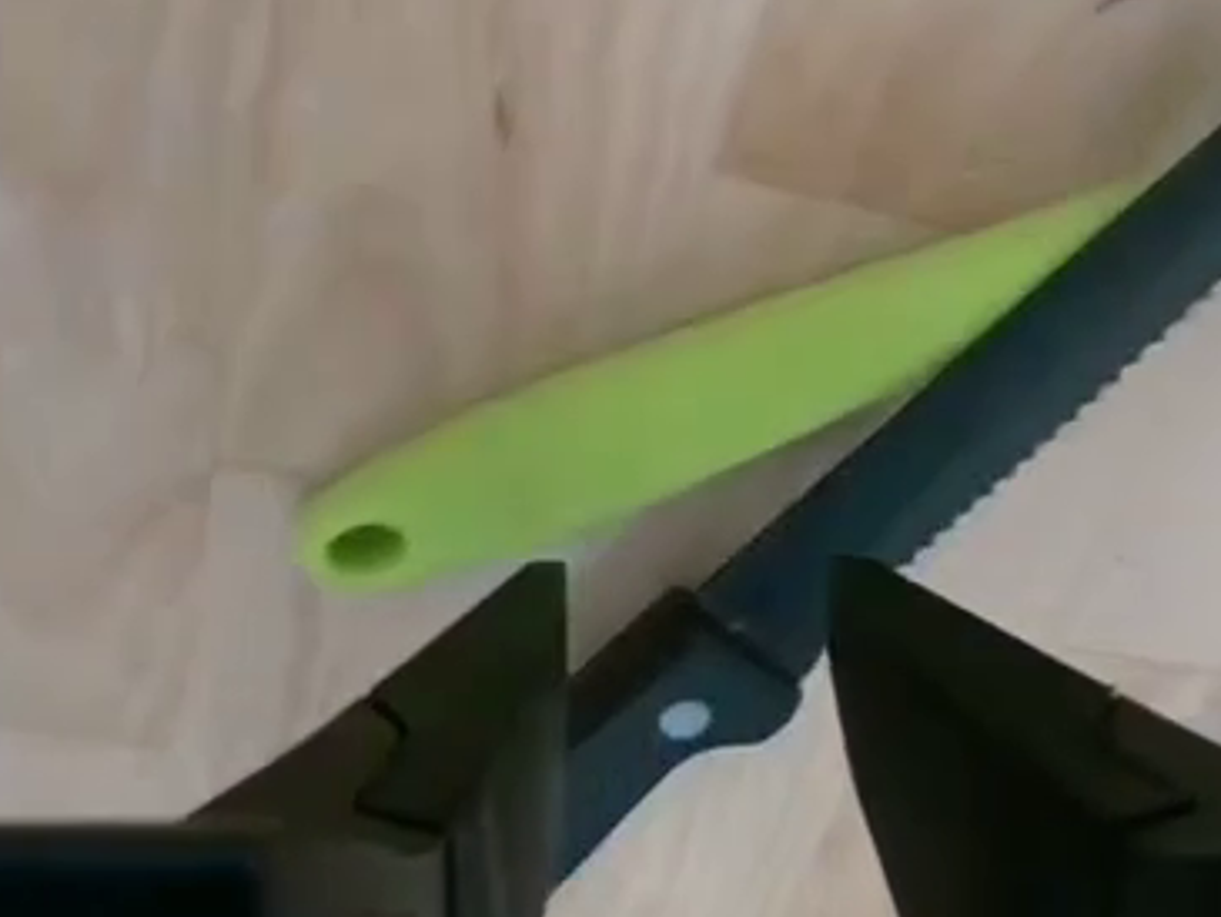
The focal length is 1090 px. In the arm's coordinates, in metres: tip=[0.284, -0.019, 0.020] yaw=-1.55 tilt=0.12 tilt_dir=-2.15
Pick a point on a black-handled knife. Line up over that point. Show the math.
Black-handled knife: pixel (1122, 279)
Where the gripper would land: (662, 509)
Gap right in the picture ~ 0.043 m
Gap up in the picture ~ 0.030 m
Picture right, in the arm's axes = (cos(yaw), sin(yaw)) = (cos(-1.55), sin(-1.55)) = (0.021, -1.000)
Picture up, in the arm's axes = (-sin(yaw), cos(yaw)) = (1.000, 0.021)
Move = gap right * picture right + gap up * picture up = 0.043 * (0.021, -1.000) + 0.030 * (1.000, 0.021) = (0.031, -0.042) m
Goal = tip + move = (0.284, -0.019) + (0.031, -0.042) = (0.315, -0.061) m
Length of the move = sqrt(0.031**2 + (-0.042)**2) = 0.052 m
Lined up before the move (within 0.02 m)? 0.052 >= 0.02, so no
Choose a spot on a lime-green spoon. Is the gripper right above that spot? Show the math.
Lime-green spoon: pixel (684, 413)
Where the gripper would land: (662, 509)
Gap right in the picture ~ 0.000 m
Gap up in the picture ~ 0.016 m
Picture right, in the arm's axes = (cos(yaw), sin(yaw)) = (cos(-1.55), sin(-1.55)) = (0.021, -1.000)
Picture up, in the arm's axes = (-sin(yaw), cos(yaw)) = (1.000, 0.021)
Move = gap right * picture right + gap up * picture up = 0.000 * (0.021, -1.000) + 0.016 * (1.000, 0.021) = (0.016, 0.000) m
Goal = tip + move = (0.284, -0.019) + (0.016, 0.000) = (0.300, -0.019) m
Length of the move = sqrt(0.016**2 + 0.000**2) = 0.016 m
Lined up (within 0.02 m)? 0.016 < 0.02, so yes
